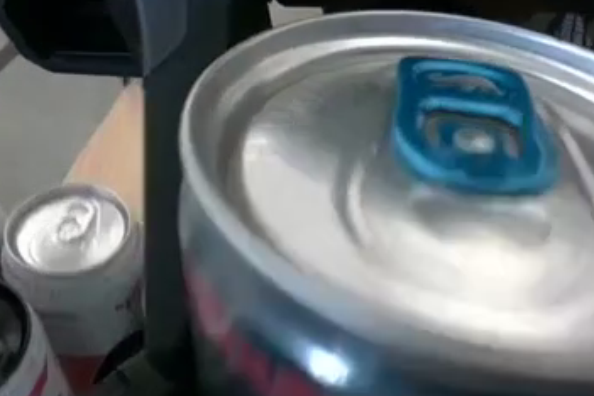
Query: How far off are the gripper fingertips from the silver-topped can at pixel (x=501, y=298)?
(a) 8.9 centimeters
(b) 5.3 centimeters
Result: b
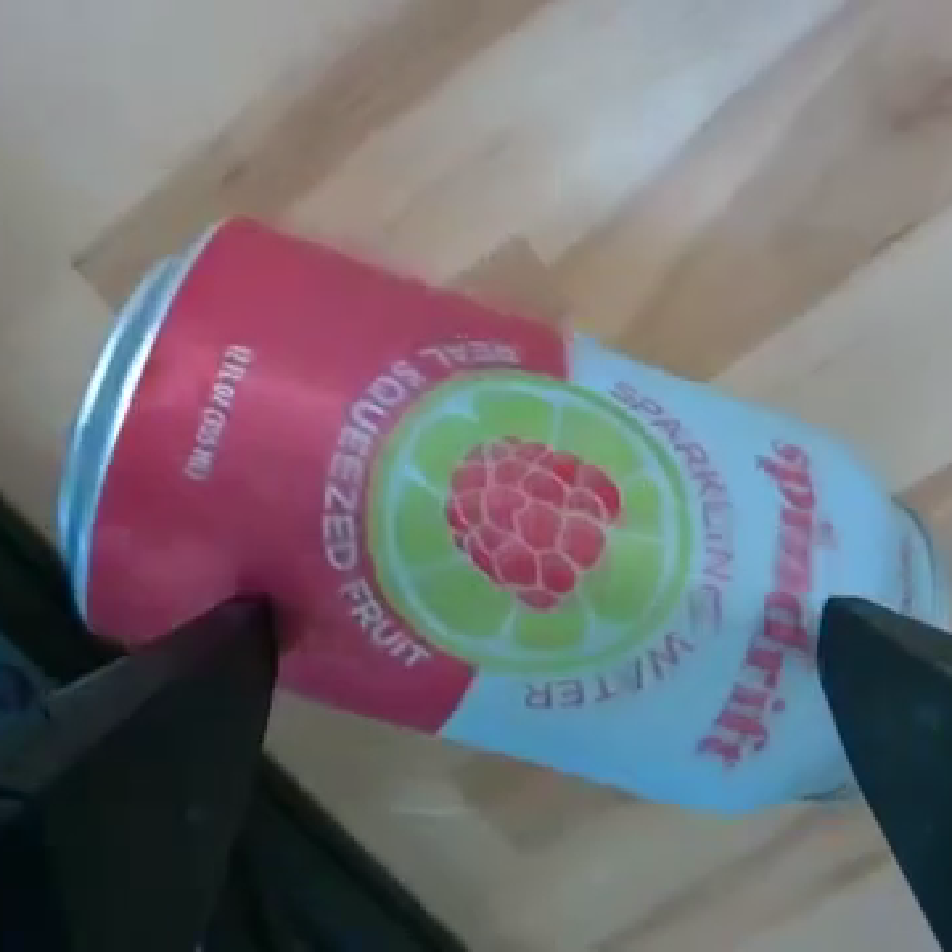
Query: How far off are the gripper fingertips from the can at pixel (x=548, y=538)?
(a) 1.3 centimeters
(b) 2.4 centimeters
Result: a
